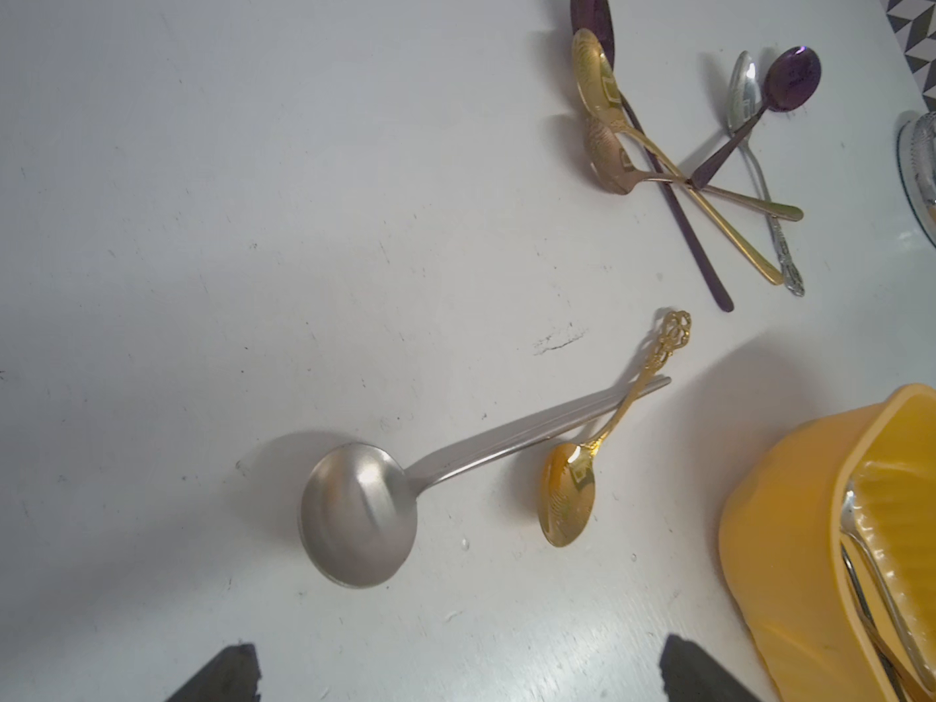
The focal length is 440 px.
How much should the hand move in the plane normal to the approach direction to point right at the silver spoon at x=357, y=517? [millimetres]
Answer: 28 mm left, 33 mm down
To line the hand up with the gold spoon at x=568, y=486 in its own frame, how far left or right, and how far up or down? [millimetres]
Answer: 66 mm right, 43 mm down
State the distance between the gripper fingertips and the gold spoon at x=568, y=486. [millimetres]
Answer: 132 mm
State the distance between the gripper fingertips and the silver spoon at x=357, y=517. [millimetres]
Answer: 87 mm
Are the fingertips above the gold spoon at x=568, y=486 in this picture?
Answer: no
